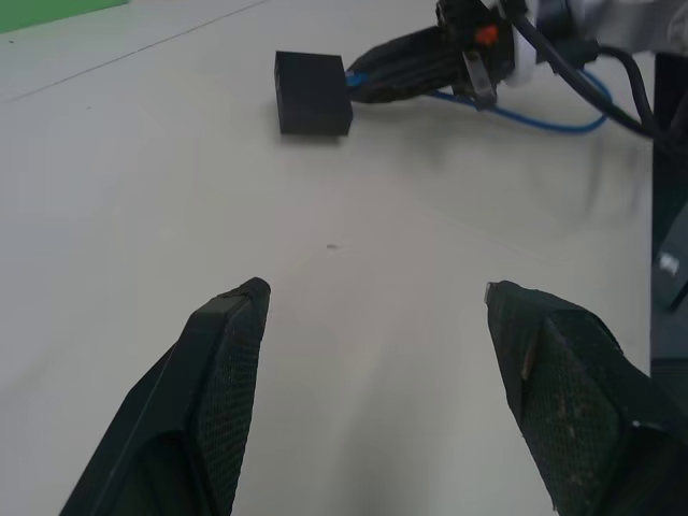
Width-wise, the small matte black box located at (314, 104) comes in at 4 cm.
